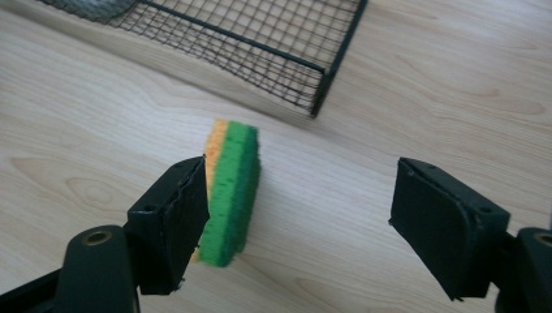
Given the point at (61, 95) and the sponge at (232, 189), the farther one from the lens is the point at (61, 95).
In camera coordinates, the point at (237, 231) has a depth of 151mm.
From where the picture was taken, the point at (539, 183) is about 240mm away.
